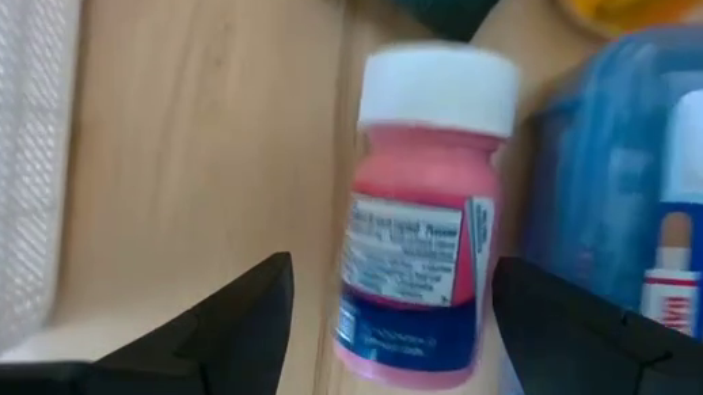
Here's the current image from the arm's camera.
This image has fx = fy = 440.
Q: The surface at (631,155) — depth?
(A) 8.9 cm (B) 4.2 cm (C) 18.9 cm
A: (A) 8.9 cm
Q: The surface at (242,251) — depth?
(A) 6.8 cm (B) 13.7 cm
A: (B) 13.7 cm
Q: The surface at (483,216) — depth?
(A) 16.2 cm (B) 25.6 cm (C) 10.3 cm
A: (C) 10.3 cm
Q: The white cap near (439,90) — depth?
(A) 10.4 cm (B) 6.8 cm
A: (A) 10.4 cm
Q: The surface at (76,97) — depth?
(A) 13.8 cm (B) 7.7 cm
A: (A) 13.8 cm
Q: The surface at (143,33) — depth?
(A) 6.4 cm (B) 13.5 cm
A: (B) 13.5 cm
